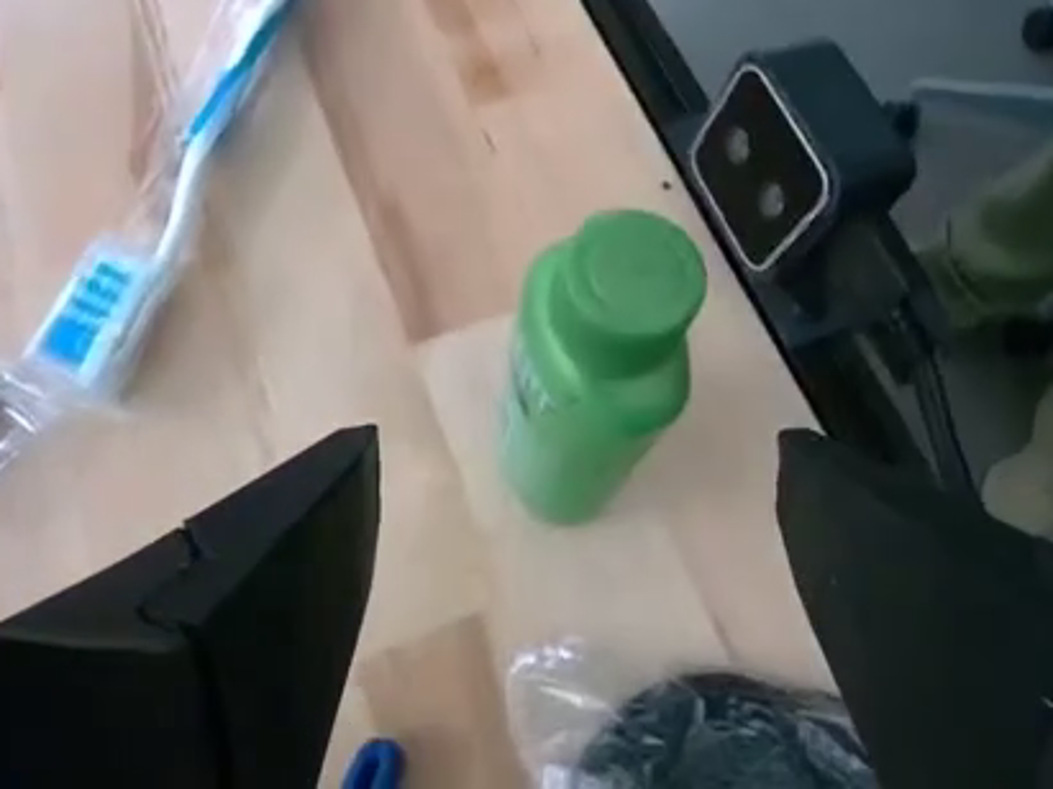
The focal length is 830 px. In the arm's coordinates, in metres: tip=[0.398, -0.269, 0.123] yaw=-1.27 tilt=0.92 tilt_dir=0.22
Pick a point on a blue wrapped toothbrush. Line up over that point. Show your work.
Blue wrapped toothbrush: pixel (170, 149)
Spot straight below the gripper: (508, 646)
Error right in the image ≈ -0.102 m
Error up in the image ≈ 0.136 m
Image right, in the arm's axes = (cos(yaw), sin(yaw)) = (cos(-1.27), sin(-1.27)) = (0.296, -0.955)
Image up, in the arm's axes = (-sin(yaw), cos(yaw)) = (0.955, 0.296)
Move = error right * image right + error up * image up = -0.102 * (0.296, -0.955) + 0.136 * (0.955, 0.296) = (0.100, 0.138) m
Target = tip + move = (0.398, -0.269) + (0.100, 0.138) = (0.498, -0.131) m
Distance to move = sqrt(0.100^2 + 0.138^2) = 0.170 m
Lined up before moving (within 0.02 m)? 0.170 >= 0.02, so no
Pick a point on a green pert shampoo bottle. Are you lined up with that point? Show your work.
Green pert shampoo bottle: pixel (598, 367)
Spot straight below the gripper: (508, 646)
Error right in the image ≈ 0.005 m
Error up in the image ≈ 0.024 m
Image right, in the arm's axes = (cos(yaw), sin(yaw)) = (cos(-1.27), sin(-1.27)) = (0.296, -0.955)
Image up, in the arm's axes = (-sin(yaw), cos(yaw)) = (0.955, 0.296)
Move = error right * image right + error up * image up = 0.005 * (0.296, -0.955) + 0.024 * (0.955, 0.296) = (0.024, 0.002) m
Target = tip + move = (0.398, -0.269) + (0.024, 0.002) = (0.422, -0.267) m
Distance to move = sqrt(0.024^2 + 0.002^2) = 0.024 m
Lined up (within 0.02 m)? 0.024 >= 0.02, so no
